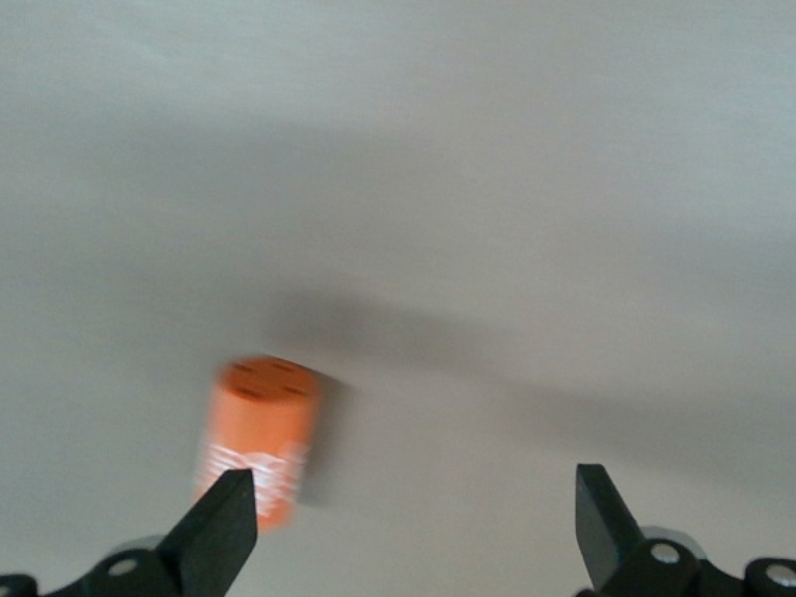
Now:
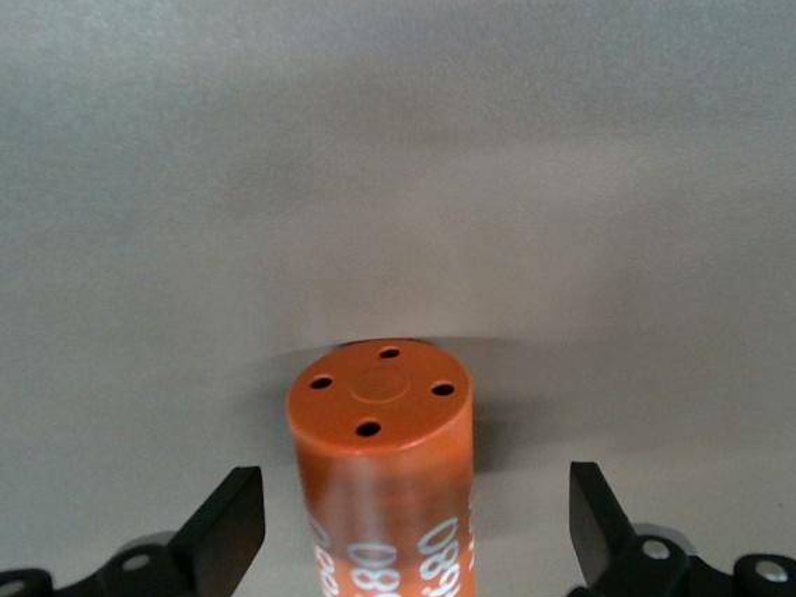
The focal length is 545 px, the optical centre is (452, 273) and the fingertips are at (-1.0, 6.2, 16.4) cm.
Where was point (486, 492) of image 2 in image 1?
[317, 475]
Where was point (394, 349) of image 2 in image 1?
[287, 367]
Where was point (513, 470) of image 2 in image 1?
[341, 467]
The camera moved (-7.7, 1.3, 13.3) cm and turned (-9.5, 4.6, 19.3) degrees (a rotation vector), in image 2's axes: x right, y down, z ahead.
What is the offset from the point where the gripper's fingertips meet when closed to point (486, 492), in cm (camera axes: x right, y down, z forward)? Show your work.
Match in image 1: (317, 475)
Lens distortion: small
Without the rotation = (317, 475) rotated by (9.5, -4.6, -19.3) degrees = (336, 420)
Disparity in x = 336 − 486 = -150 px
Pixels from centre = 336 − 452 = -116 px
Depth = (focal length × move right − pixels from centre × move ahead) / disparity = (545 × (-7.7) − (-116) × 13.3) / (-150) = (-4196.5 − (-1542.8)) / (-150) = -2653.7 / (-150) = 17.7 cm
Right of the camera = (x − centre x) × depth / focal length = (486 − 452) × 17.7 / 545 = 1.1 cm
Down from the camera = (y − centre y) × depth / focal length = (492 − 273) × 17.7 / 545 = 7.1 cm
From the fingertips = (right, down, depth) − fingertips = (1.1, 7.1, 17.7) − (-1.0, 6.2, 16.4) = (2.1, 0.9, 1.3) cm
If I closed now, would that point be between the fingertips? maybe
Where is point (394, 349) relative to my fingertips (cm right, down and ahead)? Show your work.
Match in image 1: (287, 367)
Lens distortion: small
Without the rotation = (287, 367) rotated by (9.5, -4.6, -19.3) degrees = (269, 335)
Disparity in x = 269 − 394 = -125 px
Pixels from centre = 269 − 452 = -183 px
Depth = (focal length × move right − pixels from centre × move ahead) / disparity = (545 × (-7.7) − (-183) × 13.3) / (-125) = (-4196.5 − (-2433.9)) / (-125) = -1762.6 / (-125) = 14.1 cm
Right of the camera = (x − centre x) × depth / focal length = (394 − 452) × 14.1 / 545 = -1.5 cm
Down from the camera = (y − centre y) × depth / focal length = (349 − 273) × 14.1 / 545 = 2.0 cm
From the fingertips = (right, down, depth) − fingertips = (-1.5, 2.0, 14.1) − (-1.0, 6.2, 16.4) = (-0.5, -4.2, -2.3) cm
If I closed now, would that point be between the fingertips? no
